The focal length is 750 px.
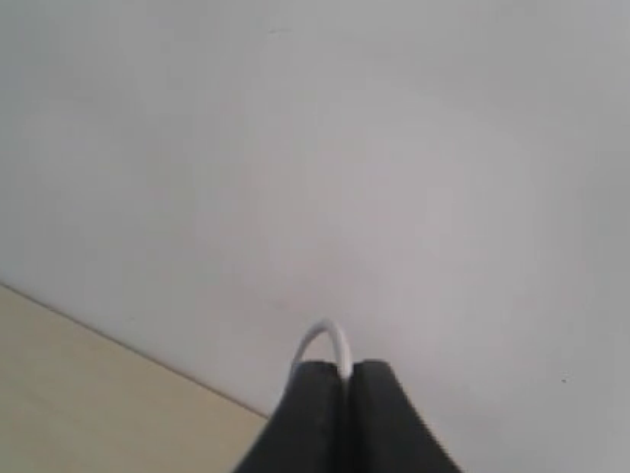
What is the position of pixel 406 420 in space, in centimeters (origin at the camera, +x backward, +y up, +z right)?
(-9.6, -2.3, 1.2)

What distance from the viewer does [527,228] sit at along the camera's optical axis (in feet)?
1.569

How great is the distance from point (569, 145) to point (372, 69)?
0.136 metres

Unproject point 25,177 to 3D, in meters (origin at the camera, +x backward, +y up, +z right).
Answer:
(-0.757, 0.059, -0.287)

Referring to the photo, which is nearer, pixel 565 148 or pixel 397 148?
pixel 565 148

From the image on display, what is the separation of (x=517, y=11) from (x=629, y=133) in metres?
0.094

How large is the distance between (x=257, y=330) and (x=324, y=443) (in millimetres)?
577

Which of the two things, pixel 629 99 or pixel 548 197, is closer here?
pixel 629 99

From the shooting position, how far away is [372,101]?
50.2cm

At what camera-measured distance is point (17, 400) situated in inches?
27.80

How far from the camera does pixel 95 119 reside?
66.5cm

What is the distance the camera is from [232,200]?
0.613 metres

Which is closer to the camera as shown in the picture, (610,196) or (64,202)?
(610,196)

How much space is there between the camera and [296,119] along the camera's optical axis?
543 millimetres

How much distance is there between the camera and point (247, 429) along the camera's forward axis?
694 mm

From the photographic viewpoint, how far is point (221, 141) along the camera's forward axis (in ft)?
1.943

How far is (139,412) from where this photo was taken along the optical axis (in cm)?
70.3

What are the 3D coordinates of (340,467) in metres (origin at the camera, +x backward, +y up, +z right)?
(-0.106, -0.032, 0.004)

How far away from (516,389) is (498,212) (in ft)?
0.448

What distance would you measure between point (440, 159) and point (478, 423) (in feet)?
0.689

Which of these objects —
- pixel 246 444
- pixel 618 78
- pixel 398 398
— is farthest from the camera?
pixel 246 444

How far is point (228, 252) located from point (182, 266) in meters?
0.062

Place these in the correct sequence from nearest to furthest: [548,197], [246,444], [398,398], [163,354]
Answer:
1. [398,398]
2. [548,197]
3. [246,444]
4. [163,354]
